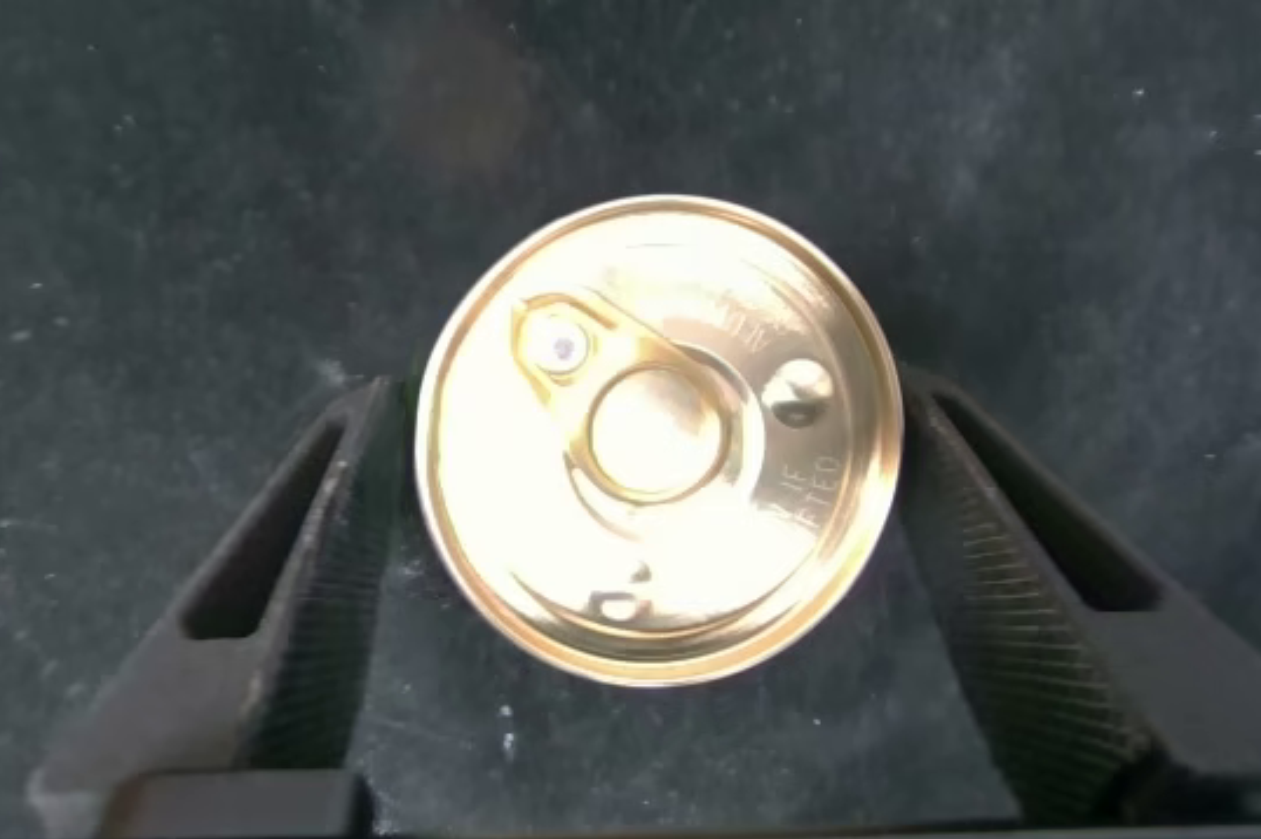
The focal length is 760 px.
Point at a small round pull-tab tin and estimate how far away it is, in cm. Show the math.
Pixel: (659, 411)
Opposite edges: (416, 441), (898, 441)
Apparent size = 898 − 416 = 482 px
Real size ≈ 6.2 cm
Distance from the camera = focal length × real size / apparent size = 760 × 6.2 / 482 = 9.8 cm
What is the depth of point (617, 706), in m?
0.14
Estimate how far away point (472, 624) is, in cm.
13.7
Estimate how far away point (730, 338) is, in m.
0.10
